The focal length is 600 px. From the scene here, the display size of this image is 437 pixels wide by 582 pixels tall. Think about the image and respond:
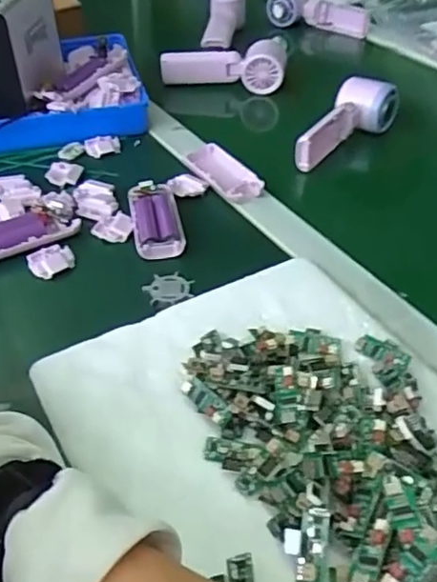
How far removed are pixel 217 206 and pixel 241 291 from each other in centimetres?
14.3

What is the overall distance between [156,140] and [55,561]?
0.532 meters

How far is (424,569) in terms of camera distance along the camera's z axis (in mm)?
303

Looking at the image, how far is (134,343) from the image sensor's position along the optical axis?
450mm

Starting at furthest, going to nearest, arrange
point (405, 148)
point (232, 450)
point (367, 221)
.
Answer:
point (367, 221), point (405, 148), point (232, 450)

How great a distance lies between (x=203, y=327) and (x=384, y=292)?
0.156 m

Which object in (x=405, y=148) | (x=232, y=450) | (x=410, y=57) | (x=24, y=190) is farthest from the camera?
(x=405, y=148)

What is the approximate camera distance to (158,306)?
1.611 ft

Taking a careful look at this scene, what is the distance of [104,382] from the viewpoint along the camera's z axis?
428mm

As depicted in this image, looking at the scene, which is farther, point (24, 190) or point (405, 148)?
point (405, 148)

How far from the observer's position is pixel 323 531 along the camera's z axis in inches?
13.01

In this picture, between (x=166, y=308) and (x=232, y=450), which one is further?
(x=166, y=308)

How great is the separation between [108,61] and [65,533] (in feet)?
1.971

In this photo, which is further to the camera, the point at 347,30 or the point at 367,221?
the point at 367,221

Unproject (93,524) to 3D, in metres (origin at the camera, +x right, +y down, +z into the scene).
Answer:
(-0.054, 0.100, 0.258)

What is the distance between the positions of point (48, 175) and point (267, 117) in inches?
12.94

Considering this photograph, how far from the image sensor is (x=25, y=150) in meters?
0.664

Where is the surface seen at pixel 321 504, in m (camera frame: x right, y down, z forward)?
(0.056, 0.117, 0.336)

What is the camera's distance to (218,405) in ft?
1.283

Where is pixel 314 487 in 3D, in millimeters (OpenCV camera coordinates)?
(53, 109, 341)

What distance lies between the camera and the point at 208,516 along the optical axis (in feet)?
1.162

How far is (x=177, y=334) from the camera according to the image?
0.451m

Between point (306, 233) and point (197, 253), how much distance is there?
10.6cm
